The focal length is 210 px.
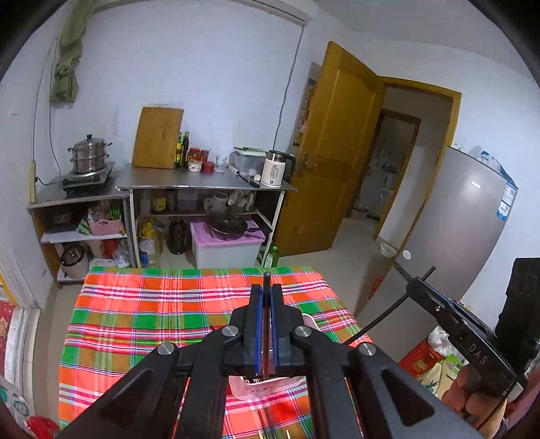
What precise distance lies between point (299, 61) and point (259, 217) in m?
1.472

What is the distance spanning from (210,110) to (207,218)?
0.826 metres

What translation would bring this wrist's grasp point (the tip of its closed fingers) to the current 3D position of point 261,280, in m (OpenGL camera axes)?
(-0.020, -0.099, -0.489)

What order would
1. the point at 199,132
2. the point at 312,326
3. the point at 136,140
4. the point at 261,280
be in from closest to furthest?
the point at 312,326
the point at 261,280
the point at 136,140
the point at 199,132

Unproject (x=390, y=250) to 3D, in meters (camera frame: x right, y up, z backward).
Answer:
(1.732, -0.196, -2.565)

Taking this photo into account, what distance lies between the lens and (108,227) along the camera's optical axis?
948 millimetres

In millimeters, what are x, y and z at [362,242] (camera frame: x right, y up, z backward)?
(1338, -87, -2726)

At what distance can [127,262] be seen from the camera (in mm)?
1208

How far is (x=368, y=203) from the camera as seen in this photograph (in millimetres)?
3657

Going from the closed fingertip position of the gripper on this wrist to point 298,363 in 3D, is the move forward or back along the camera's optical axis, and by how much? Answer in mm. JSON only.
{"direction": "back", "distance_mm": 64}

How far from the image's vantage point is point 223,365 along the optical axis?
0.064 meters

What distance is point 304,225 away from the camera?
6.193 feet

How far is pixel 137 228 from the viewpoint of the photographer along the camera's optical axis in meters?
1.307

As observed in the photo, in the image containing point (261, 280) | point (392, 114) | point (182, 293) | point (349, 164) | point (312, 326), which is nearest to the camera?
point (312, 326)

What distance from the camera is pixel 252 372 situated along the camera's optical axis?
0.068 meters

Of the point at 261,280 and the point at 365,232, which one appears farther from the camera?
the point at 365,232

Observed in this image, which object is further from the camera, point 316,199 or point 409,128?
point 409,128

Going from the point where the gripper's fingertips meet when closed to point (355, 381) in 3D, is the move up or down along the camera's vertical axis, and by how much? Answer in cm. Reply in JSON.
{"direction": "down", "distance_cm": 1.9}

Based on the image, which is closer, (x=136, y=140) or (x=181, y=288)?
(x=181, y=288)

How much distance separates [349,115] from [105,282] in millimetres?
1884

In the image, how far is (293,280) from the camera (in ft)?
2.150

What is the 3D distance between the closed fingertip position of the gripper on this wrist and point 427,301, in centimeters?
14.2

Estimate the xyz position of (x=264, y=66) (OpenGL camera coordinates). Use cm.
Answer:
(-2.6, 134.1, -123.6)

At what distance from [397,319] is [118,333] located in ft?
4.487

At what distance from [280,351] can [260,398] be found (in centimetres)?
36.0

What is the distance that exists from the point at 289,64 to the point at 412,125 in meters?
2.304

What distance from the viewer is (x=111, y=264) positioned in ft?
3.858
